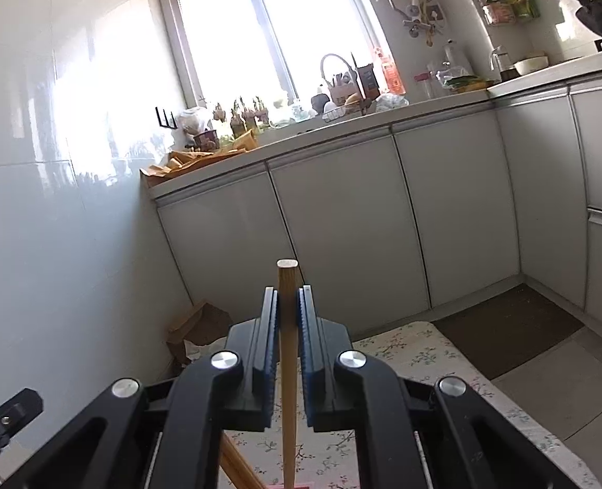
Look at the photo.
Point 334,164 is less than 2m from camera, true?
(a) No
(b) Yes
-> b
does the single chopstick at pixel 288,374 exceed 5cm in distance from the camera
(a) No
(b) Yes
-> b
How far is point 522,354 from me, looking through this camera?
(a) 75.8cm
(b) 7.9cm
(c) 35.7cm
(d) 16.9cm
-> a
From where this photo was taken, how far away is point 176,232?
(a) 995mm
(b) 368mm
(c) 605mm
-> a
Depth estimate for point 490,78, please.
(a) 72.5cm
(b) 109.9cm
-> b
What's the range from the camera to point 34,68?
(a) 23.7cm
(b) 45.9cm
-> b
